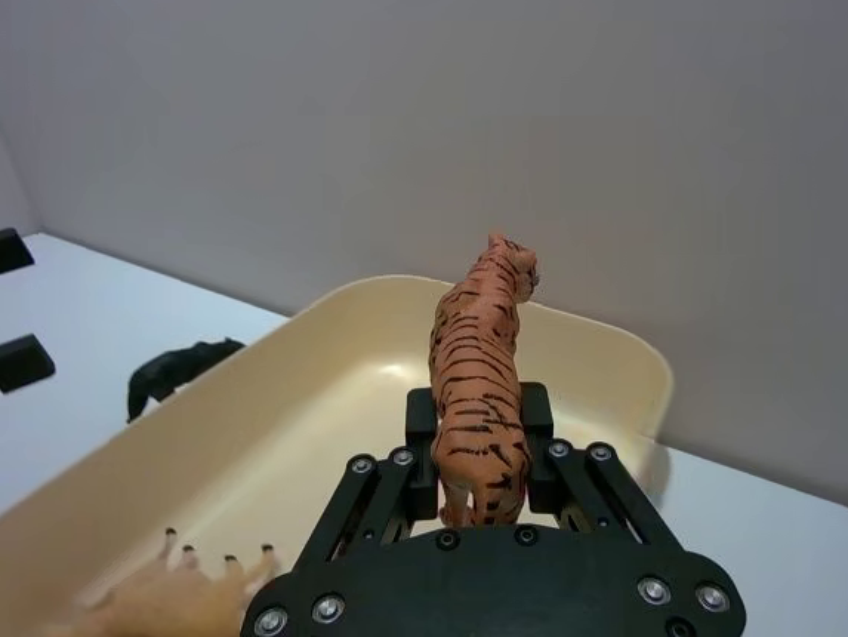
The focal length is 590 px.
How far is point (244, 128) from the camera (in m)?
0.467
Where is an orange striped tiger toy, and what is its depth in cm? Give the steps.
Position in the image: (480, 365)
Endpoints: (429, 379), (518, 383)
Size in the image = sqrt((518 - 429)^2 + (383 - 379)^2) = 89 px
Actual size ≈ 2.5 cm
Distance = focal length * actual size / size in the image = 590 * 2.5 / 89 = 16.6 cm
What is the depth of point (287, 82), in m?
0.420
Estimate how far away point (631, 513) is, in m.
0.131
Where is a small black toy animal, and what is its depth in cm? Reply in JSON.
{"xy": [178, 368], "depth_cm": 42.4}
